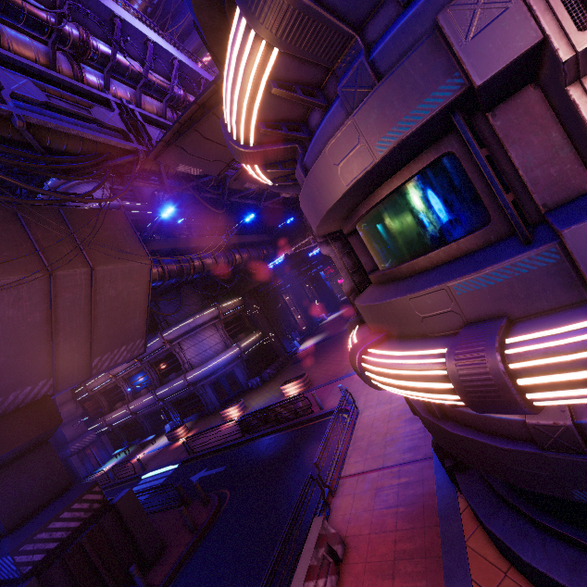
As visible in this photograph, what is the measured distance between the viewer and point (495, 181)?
3.04 m

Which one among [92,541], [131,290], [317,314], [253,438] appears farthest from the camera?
[317,314]

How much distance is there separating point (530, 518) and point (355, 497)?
497 centimetres

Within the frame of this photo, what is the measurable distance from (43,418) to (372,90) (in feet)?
46.9

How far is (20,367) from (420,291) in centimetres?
1286

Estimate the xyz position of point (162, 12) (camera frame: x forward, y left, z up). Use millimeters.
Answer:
(37096, 16399, 35180)

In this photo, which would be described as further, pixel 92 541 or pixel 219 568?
pixel 92 541

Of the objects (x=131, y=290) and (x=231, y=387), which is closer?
(x=131, y=290)

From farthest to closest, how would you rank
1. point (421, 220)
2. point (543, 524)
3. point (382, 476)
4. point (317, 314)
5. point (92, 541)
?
point (317, 314)
point (92, 541)
point (382, 476)
point (543, 524)
point (421, 220)

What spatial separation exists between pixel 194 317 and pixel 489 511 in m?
26.5

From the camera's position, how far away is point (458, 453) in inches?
193

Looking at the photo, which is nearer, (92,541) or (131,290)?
(92,541)

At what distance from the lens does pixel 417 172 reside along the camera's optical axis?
3.85 m

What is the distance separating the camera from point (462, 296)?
139 inches

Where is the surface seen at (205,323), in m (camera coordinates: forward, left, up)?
(29.28, 8.74, -2.97)

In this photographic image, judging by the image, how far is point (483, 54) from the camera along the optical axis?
8.52 feet

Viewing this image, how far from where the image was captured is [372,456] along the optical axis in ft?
33.3

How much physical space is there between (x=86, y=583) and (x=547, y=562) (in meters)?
12.7

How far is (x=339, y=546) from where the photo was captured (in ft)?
23.8

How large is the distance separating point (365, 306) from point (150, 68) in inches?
618

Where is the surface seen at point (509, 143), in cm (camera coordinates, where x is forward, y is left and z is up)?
(308, -225, 157)

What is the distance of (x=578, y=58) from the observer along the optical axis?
2.35m

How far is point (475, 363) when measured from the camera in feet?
9.69
